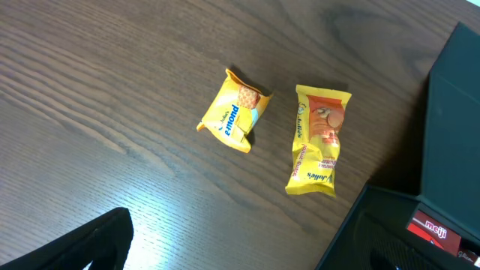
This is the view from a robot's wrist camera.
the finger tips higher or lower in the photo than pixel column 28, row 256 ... higher
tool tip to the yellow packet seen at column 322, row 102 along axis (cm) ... 18
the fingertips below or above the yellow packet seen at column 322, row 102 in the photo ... below
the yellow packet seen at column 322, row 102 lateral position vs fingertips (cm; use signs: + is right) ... 9
